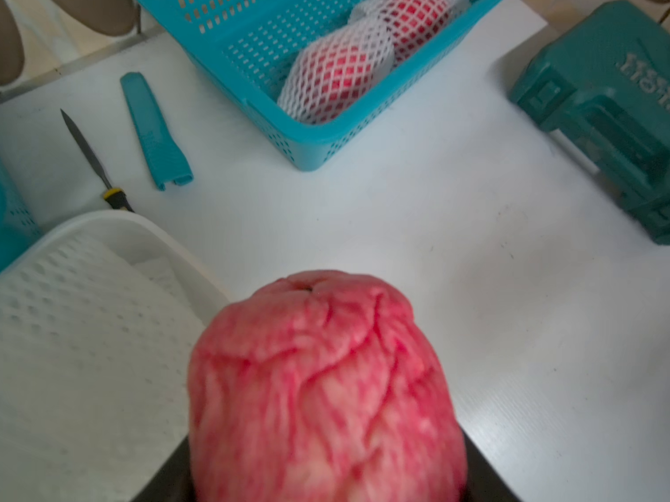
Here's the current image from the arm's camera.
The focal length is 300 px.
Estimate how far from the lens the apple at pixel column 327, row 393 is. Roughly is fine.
Around 6 cm.
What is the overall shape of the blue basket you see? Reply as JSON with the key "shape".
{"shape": "rectangular"}
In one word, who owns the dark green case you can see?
Unknown
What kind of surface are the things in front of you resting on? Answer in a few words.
A white tabletop
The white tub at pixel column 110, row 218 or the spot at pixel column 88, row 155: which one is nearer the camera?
The white tub.
